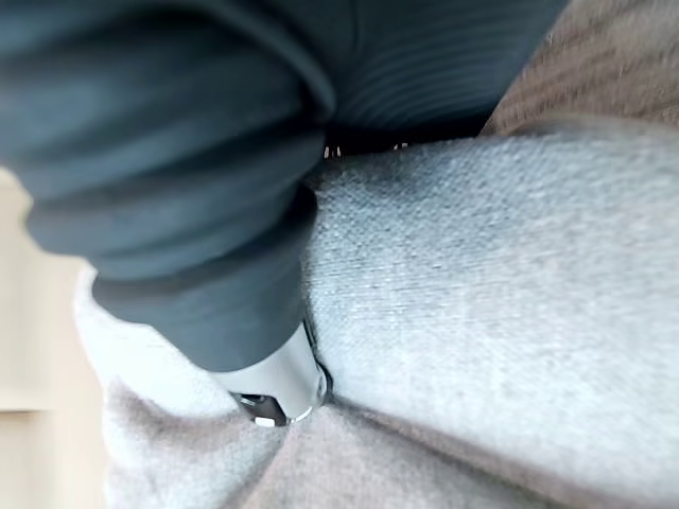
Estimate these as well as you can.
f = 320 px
> Locate a cushion and estimate the distance from the camera (cm).
500,308, 7.4 cm
